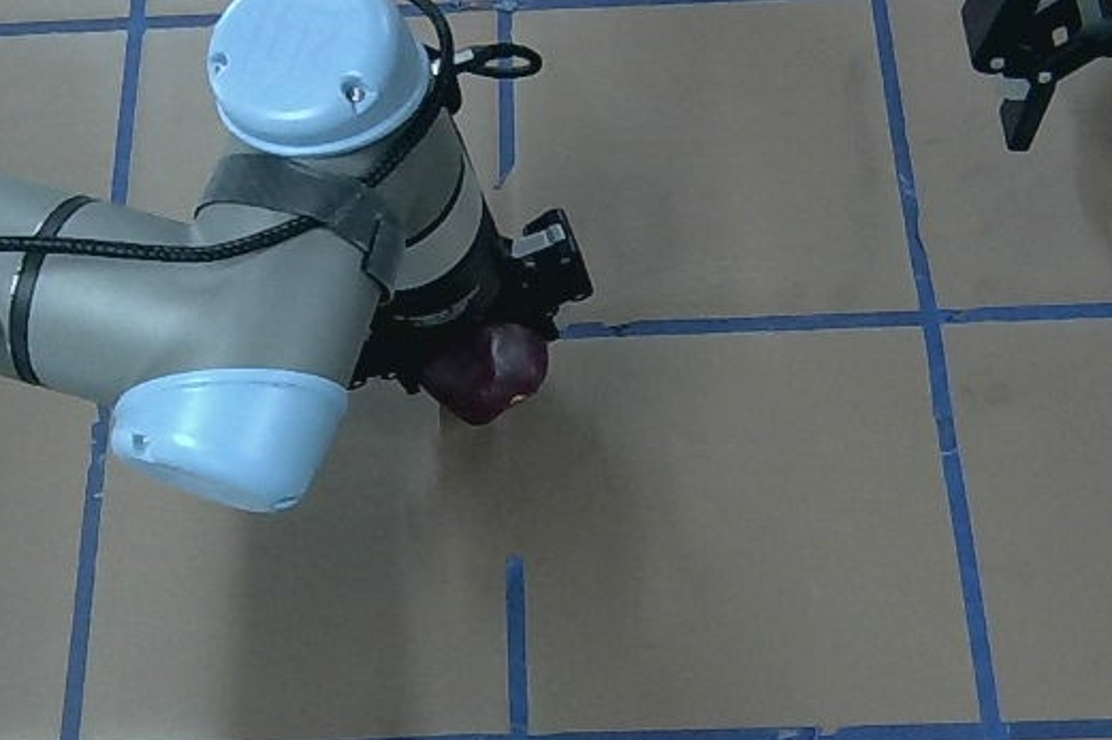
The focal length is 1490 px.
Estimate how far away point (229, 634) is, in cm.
82.1
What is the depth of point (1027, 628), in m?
0.797
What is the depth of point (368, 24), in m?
0.531
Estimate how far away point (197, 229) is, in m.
0.545
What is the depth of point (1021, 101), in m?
0.543
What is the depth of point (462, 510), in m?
0.839
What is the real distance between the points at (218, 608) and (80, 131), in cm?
33.4
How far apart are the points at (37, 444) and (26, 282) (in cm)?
35.8
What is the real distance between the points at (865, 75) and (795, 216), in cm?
11.4
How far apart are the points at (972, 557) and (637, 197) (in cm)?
28.8
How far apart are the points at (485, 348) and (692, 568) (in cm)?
16.8
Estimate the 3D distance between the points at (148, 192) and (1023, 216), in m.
0.539
